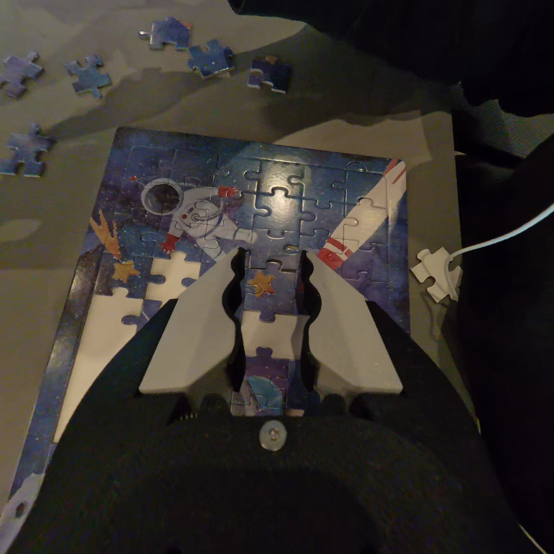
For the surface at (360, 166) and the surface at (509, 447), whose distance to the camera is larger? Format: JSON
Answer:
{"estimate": "surface at (360, 166)"}
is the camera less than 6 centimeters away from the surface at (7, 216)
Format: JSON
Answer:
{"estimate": false}
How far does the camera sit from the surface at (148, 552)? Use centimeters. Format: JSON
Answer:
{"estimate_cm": 4}
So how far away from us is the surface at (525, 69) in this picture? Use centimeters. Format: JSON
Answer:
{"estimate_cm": 17}
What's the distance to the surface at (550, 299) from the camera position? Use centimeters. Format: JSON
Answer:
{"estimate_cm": 11}
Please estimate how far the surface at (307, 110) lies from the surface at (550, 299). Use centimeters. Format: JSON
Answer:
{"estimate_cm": 19}
